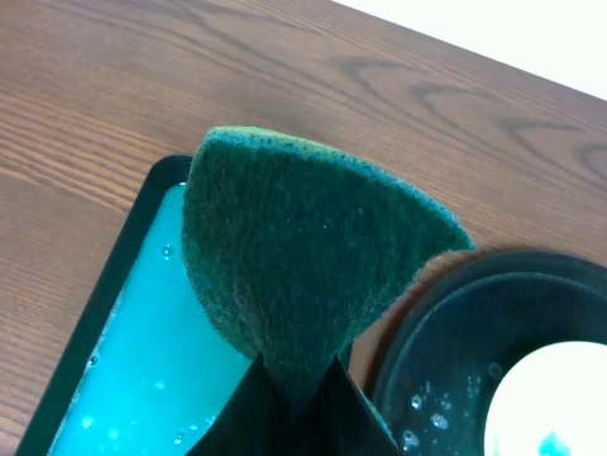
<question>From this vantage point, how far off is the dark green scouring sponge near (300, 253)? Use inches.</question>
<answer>3.1 inches</answer>
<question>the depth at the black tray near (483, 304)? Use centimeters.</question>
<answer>36.5 centimeters</answer>
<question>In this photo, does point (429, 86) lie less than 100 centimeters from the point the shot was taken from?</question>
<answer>Yes</answer>
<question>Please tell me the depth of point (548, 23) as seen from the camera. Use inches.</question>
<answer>17.9 inches</answer>
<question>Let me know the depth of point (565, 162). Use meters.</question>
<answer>0.462 meters</answer>
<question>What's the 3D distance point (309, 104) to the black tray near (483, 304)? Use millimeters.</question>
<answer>258 millimeters</answer>
